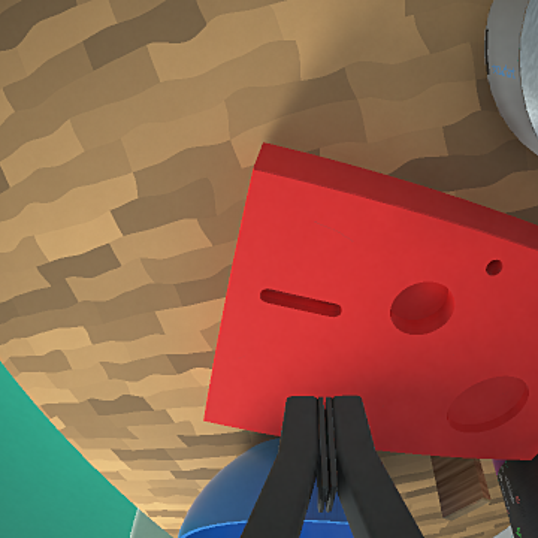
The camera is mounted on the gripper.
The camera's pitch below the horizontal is 57 degrees.
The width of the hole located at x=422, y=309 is 2.4 centimetres.
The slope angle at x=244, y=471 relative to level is 66 degrees.
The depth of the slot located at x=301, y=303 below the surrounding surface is 0.7 centimetres.
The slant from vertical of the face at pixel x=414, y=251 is 90 degrees.
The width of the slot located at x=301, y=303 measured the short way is 0.6 centimetres.
